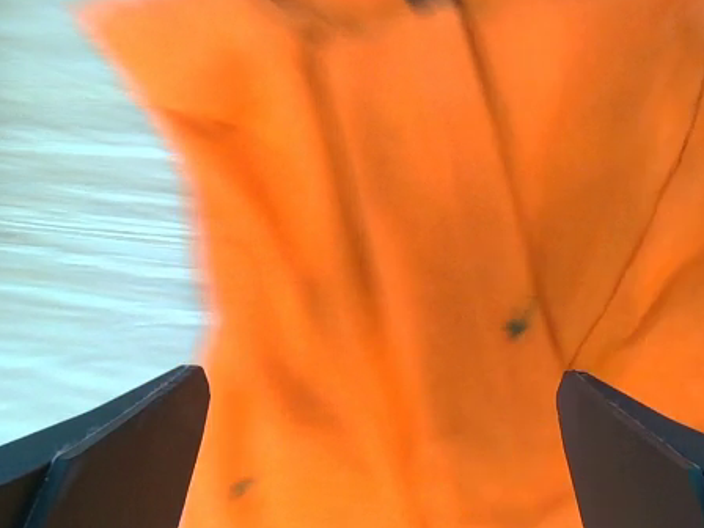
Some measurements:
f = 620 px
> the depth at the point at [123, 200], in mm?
262 millimetres
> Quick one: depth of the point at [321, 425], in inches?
8.7 inches
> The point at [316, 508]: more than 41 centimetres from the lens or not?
No
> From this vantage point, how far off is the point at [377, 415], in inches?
8.2 inches
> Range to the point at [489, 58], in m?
0.202 metres
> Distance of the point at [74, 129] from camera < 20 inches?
Yes
